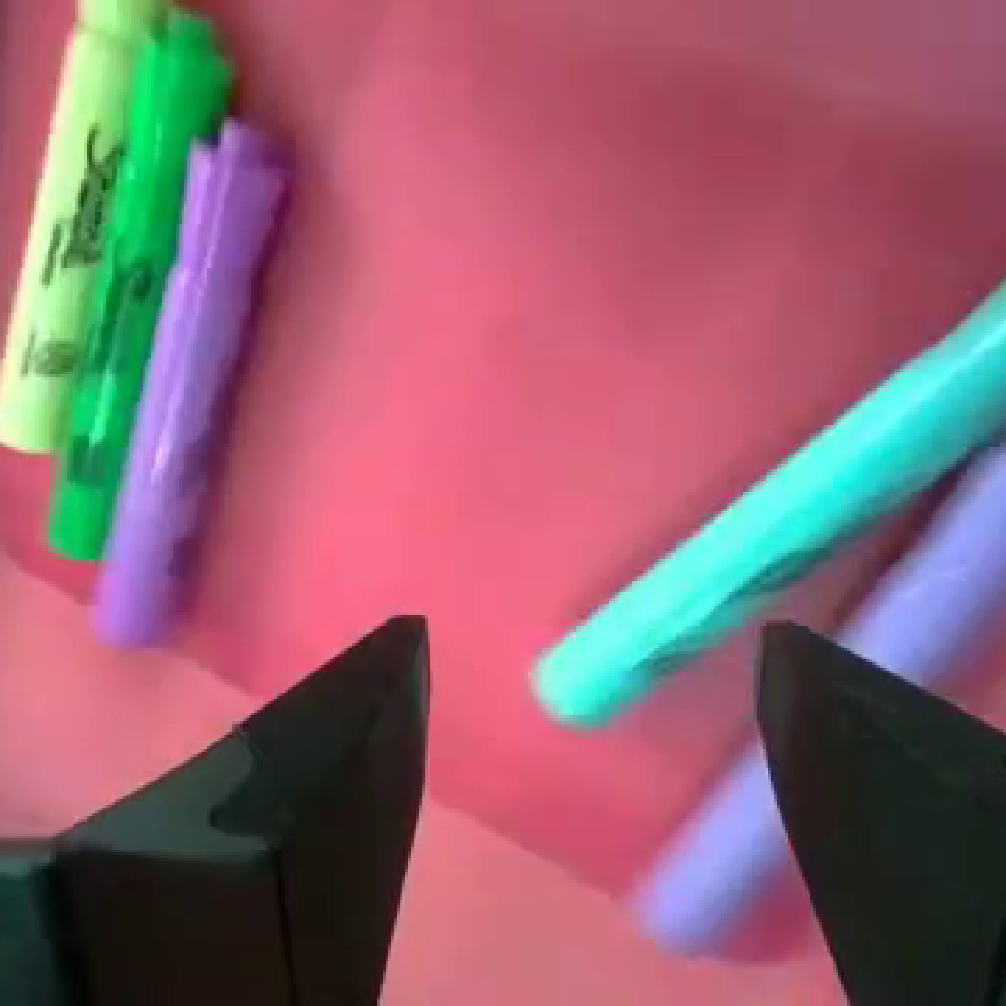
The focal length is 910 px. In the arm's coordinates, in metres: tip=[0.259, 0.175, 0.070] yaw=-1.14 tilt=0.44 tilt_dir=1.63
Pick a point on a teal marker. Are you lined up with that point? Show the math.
Teal marker: pixel (853, 459)
Where the gripper would land: (712, 564)
Gap right in the image ~ 0.022 m
Gap up in the image ~ 0.020 m
Image right, in the arm's axes = (cos(yaw), sin(yaw)) = (cos(-1.14), sin(-1.14)) = (0.418, -0.909)
Image up, in the arm's axes = (-sin(yaw), cos(yaw)) = (0.909, 0.418)
Move = gap right * image right + gap up * image up = 0.022 * (0.418, -0.909) + 0.020 * (0.909, 0.418) = (0.027, -0.012) m
New position = tip + move = (0.259, 0.175) + (0.027, -0.012) = (0.286, 0.163) m
Length of the move = sqrt(0.027**2 + (-0.012)**2) = 0.030 m
Lined up (within 0.02 m)? 0.030 >= 0.02, so no
